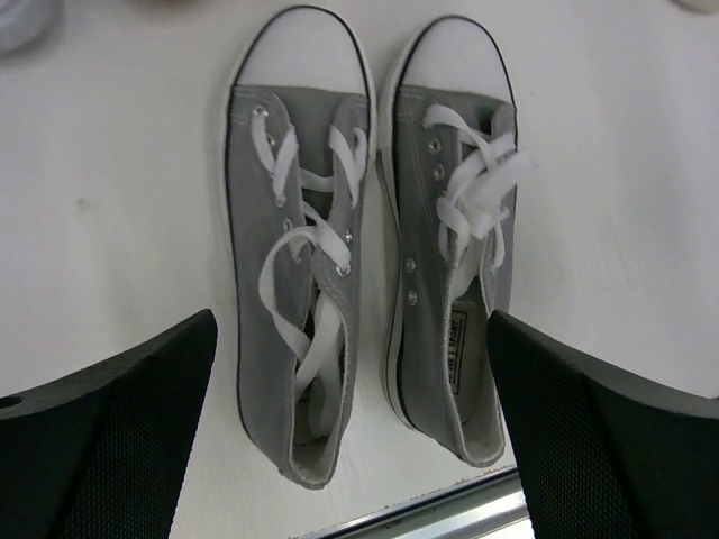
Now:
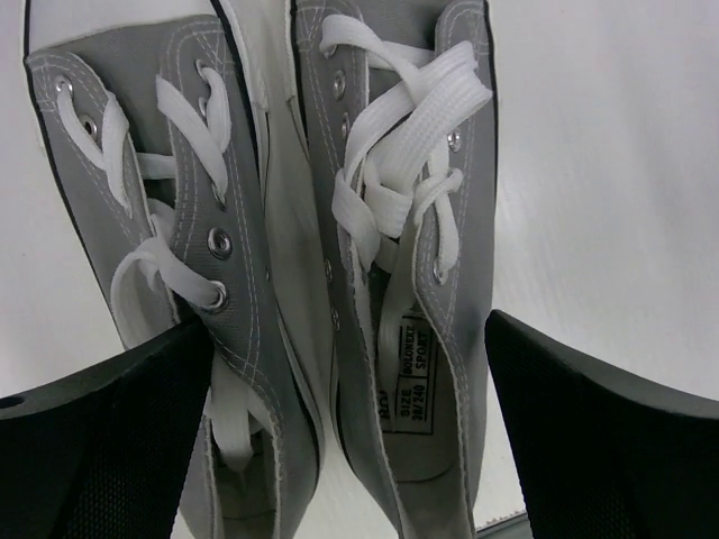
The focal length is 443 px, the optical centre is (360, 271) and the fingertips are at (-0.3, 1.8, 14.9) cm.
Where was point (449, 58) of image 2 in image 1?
[503, 141]
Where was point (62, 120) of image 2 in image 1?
[251, 132]
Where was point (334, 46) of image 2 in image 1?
[436, 124]
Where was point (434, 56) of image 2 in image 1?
[492, 138]
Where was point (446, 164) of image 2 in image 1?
[500, 203]
